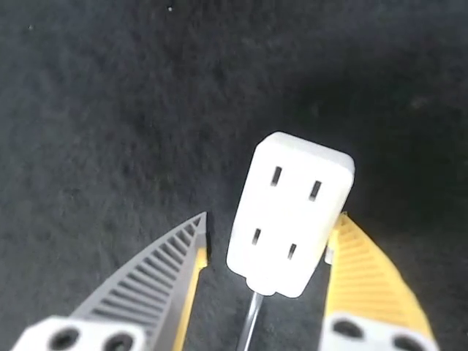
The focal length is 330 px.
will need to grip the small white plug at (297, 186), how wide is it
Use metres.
0.029
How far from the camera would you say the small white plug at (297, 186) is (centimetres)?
9.9
